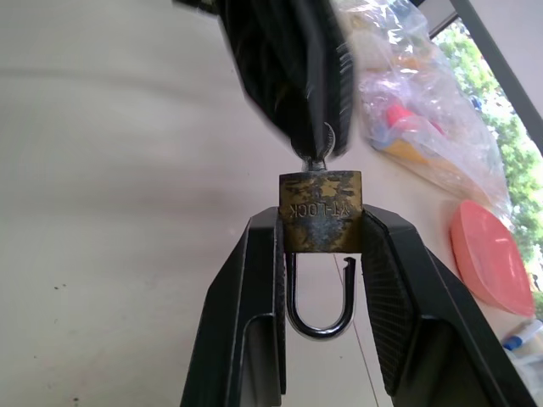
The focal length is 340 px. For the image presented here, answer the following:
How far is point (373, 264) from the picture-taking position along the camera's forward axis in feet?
0.262

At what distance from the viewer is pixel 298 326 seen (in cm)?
11.6

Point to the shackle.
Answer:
(319,297)

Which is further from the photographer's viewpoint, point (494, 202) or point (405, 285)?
point (494, 202)

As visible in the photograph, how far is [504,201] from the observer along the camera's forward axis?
517mm

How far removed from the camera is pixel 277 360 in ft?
0.214

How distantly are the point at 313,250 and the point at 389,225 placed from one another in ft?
0.075

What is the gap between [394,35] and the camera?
0.512m

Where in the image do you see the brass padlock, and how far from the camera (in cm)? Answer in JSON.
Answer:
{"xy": [321, 212], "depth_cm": 9.3}

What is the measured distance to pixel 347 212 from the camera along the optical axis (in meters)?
0.092

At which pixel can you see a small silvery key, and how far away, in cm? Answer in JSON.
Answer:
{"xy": [316, 165], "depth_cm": 10.5}

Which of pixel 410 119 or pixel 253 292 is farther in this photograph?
pixel 410 119

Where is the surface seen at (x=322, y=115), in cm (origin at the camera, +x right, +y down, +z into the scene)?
(1.7, -2.6, 10.0)

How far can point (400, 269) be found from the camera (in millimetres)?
65

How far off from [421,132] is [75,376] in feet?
1.503

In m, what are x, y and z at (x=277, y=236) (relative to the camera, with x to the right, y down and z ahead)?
(0.002, 0.008, 0.081)

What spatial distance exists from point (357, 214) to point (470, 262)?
0.411m

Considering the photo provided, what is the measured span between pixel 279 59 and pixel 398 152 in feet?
1.233

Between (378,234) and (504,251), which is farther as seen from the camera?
(504,251)

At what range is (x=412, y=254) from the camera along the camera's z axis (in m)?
0.068
